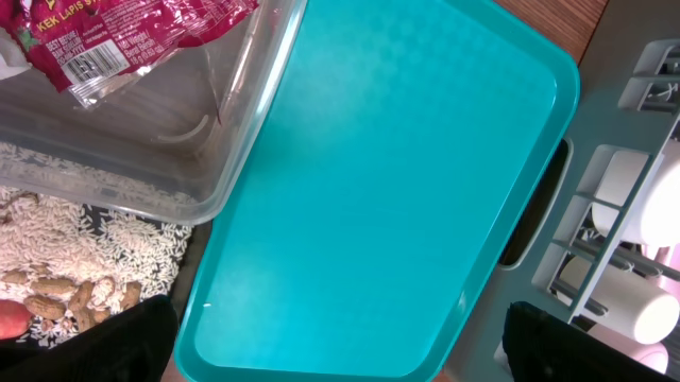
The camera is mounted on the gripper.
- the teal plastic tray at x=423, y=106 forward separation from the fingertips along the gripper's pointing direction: 246 millimetres.
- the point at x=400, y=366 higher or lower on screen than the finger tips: Lower.
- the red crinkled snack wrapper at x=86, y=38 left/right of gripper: Left.
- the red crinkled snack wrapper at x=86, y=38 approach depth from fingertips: 144 millimetres.
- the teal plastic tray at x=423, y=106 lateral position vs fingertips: 75 millimetres to the right.
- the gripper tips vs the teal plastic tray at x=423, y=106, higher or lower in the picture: Lower.
